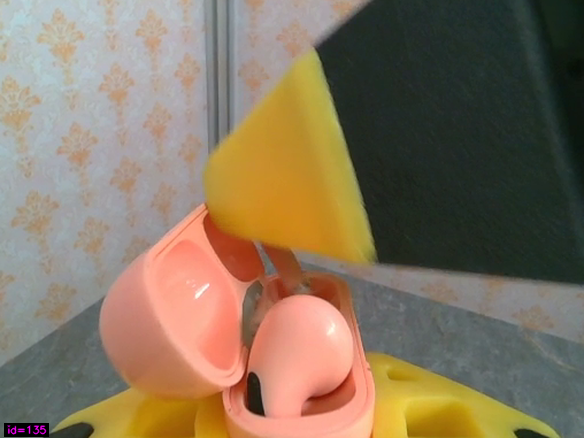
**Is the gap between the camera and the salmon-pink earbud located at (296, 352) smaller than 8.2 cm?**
yes

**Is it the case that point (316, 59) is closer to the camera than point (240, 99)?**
yes

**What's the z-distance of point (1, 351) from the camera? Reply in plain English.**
That's 51.6 cm.

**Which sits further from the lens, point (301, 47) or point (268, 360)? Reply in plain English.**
point (301, 47)

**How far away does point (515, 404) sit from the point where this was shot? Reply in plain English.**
It's about 50.6 cm away.

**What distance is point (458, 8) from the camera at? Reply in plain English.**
Point (458, 8) sits about 5.7 cm away.

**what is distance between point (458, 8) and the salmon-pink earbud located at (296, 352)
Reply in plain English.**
I get 4.9 cm.

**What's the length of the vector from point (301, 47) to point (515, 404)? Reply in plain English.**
54.7 cm or so.

